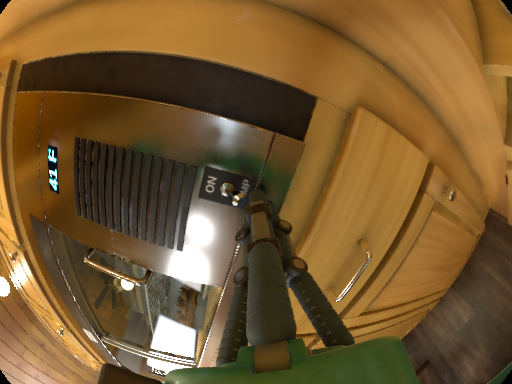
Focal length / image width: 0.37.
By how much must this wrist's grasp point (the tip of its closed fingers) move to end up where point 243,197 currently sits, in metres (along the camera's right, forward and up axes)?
(-0.015, -0.004, 0.012)

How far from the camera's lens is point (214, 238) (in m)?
0.21

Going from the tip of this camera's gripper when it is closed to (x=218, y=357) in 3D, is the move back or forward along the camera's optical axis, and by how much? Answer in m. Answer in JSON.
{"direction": "back", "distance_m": 0.102}

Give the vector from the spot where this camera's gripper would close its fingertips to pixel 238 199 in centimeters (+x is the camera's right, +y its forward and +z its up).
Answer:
(-1.9, -0.6, 1.0)

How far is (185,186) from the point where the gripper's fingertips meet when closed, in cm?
8.2

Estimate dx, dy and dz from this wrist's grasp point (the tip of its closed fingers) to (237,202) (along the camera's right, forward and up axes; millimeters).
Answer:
(-20, -5, 7)

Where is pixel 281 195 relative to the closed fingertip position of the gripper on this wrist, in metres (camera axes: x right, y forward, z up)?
(0.025, 0.029, 0.013)

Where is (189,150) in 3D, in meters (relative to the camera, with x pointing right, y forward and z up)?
(-0.066, 0.176, 0.041)

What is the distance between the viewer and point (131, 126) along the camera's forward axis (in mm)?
158

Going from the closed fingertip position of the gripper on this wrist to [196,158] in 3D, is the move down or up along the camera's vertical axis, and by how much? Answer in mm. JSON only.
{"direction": "up", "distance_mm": 50}

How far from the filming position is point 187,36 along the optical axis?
0.465ft

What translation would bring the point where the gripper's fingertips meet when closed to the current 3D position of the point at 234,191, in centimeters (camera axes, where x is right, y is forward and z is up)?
(-2.4, 0.4, 1.7)

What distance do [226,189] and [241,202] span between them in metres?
0.03

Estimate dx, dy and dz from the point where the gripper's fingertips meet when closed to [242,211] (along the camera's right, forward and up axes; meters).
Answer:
(-0.018, 0.030, -0.005)

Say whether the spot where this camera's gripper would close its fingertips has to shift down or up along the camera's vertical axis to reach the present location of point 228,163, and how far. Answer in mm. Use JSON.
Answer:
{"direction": "up", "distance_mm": 45}

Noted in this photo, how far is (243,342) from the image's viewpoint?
81 millimetres

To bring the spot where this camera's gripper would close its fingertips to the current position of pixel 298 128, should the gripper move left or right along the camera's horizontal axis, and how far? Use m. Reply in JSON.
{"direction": "right", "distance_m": 0.044}

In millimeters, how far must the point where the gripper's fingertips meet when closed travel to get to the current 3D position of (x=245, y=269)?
70
